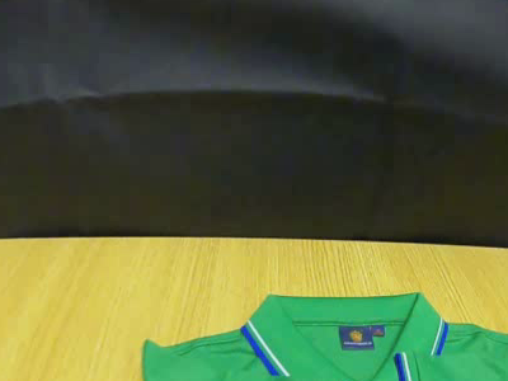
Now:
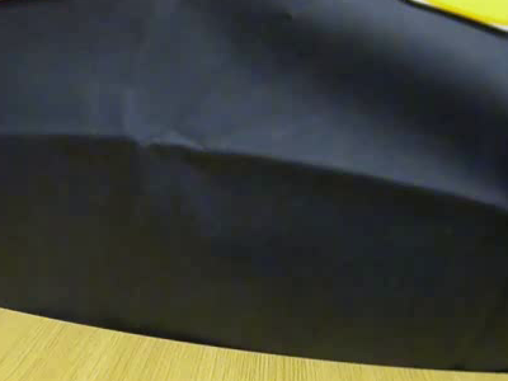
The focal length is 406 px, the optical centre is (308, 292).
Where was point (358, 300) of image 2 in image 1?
[249, 188]
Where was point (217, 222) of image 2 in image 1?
[126, 145]
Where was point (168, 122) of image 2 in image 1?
[77, 82]
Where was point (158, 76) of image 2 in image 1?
[63, 52]
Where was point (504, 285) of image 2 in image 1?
[379, 164]
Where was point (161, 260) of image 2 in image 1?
[94, 180]
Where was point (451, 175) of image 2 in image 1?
[302, 79]
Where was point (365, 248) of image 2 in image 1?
[242, 146]
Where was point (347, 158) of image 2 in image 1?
[211, 80]
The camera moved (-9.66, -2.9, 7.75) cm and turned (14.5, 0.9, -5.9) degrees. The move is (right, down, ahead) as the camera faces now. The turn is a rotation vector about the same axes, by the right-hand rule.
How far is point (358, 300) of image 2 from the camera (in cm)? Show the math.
Same point in image 1: (249, 188)
Lens distortion: too large to triangulate
Depth ≈ 32.0 cm
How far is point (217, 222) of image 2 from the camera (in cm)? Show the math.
Same point in image 1: (126, 145)
Lens distortion: too large to triangulate
Depth ≈ 27.6 cm
